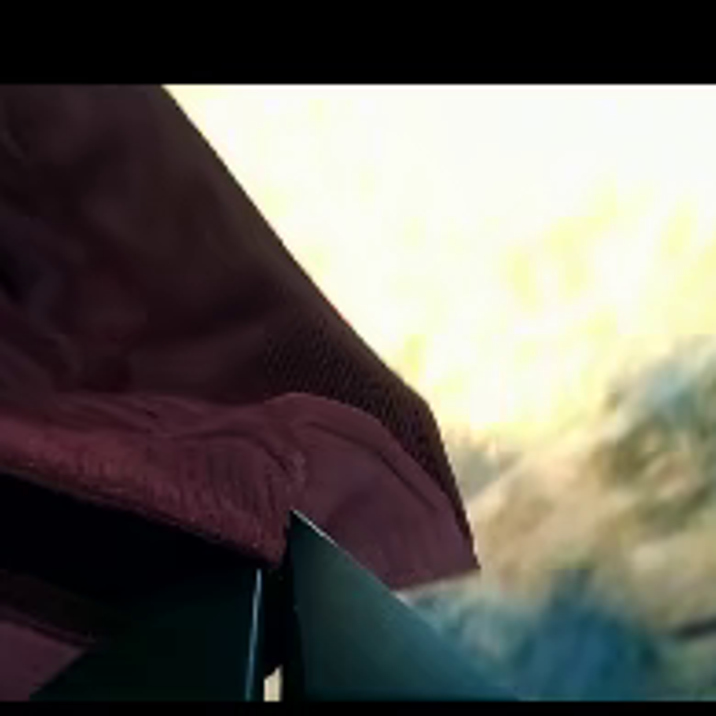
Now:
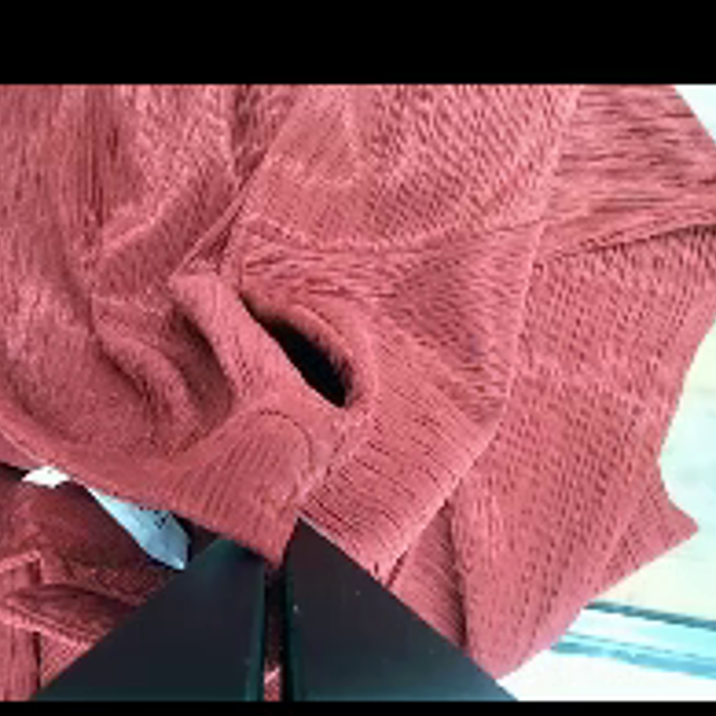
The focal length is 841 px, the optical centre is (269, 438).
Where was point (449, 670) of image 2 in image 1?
on the gripper
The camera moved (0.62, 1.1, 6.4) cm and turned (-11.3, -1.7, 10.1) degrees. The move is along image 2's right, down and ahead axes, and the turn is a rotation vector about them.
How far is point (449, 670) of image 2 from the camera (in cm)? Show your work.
Match in image 1: it moves with the camera, so can't triangulate
Depth by eye ≈ 14.7 cm
